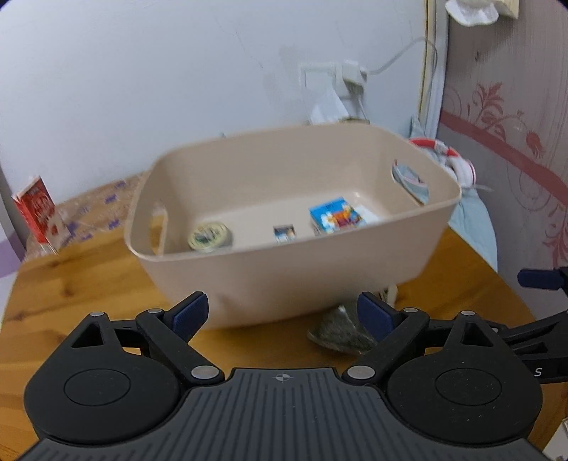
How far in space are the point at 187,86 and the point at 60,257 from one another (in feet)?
1.364

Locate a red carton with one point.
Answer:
(38, 212)

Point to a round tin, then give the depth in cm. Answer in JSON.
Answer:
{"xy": [209, 236], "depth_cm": 32.7}

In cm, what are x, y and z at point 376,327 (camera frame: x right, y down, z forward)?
(4.4, 4.4, 11.3)

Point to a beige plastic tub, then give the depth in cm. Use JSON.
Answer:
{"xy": [277, 269], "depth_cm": 18.1}

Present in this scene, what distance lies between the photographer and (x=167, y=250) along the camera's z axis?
0.260 metres

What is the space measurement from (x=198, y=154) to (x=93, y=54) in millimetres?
382

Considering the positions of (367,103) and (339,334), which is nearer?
(339,334)

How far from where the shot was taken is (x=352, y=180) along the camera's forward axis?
1.272 ft

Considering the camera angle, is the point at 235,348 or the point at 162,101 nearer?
the point at 235,348

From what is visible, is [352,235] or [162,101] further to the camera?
[162,101]

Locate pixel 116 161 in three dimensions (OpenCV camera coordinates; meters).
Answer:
(-0.380, -0.163, 0.504)

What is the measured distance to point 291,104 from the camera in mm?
571

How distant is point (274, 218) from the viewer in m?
0.373

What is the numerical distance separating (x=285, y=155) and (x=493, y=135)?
0.578 m

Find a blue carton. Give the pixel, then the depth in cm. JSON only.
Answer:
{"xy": [336, 216], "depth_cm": 29.8}

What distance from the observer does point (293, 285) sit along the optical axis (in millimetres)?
201

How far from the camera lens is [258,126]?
0.580 meters

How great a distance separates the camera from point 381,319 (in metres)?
0.108

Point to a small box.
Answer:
(284, 233)

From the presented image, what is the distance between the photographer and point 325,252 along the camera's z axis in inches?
7.05

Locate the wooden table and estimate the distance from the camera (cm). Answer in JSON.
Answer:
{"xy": [88, 283], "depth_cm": 29.6}

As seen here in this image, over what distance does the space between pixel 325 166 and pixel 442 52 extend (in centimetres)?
59.0
